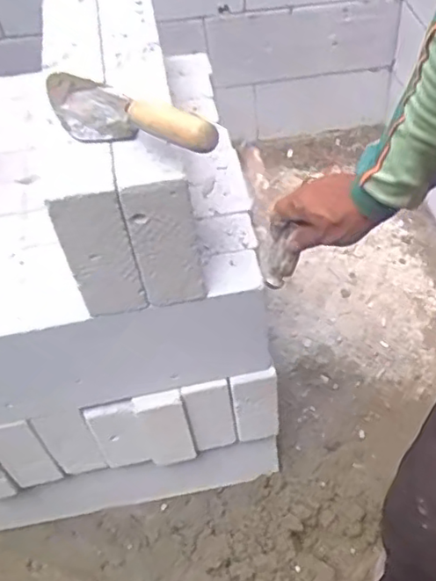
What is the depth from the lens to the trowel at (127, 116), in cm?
70.3
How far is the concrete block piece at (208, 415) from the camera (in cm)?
104.9
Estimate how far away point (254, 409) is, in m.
1.01
